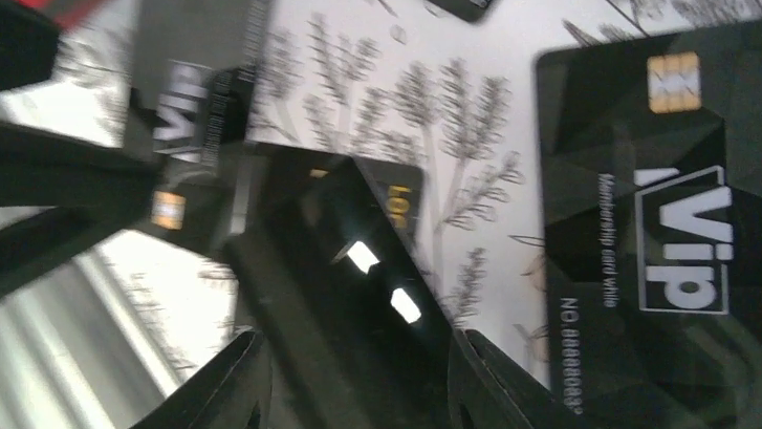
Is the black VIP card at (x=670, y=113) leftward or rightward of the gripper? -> Right.
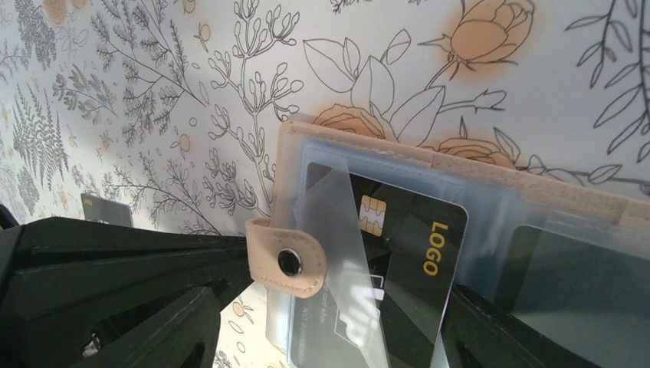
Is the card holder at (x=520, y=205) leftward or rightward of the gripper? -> Right.
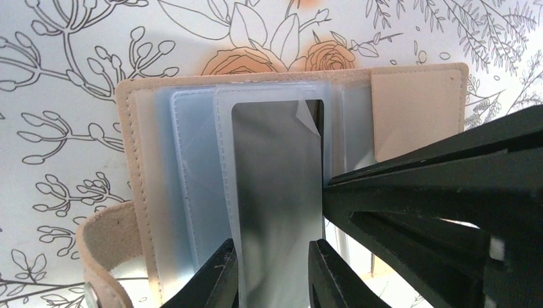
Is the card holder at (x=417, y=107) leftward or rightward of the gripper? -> Right.
